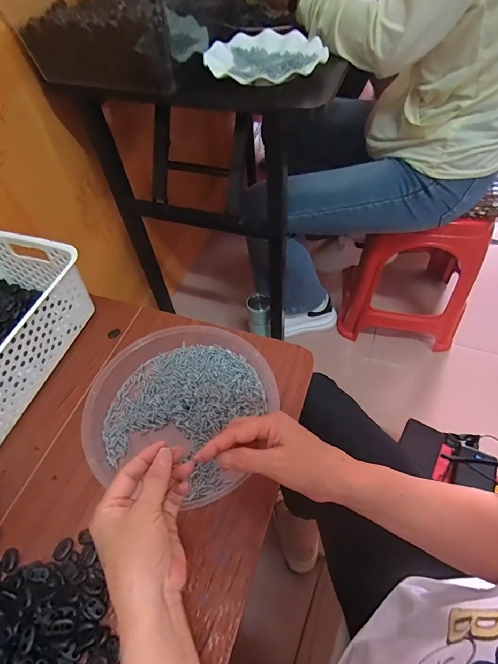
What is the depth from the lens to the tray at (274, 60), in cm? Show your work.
Edges: (203, 57), (329, 57)
Actual size across the line of sight: about 19.6 cm
Size in the image = 329 - 203 = 126 px
Focal length: about 380 px
Depth = focal length * actual size / size in the image = 380 * 19.6 / 126 = 59.1 cm
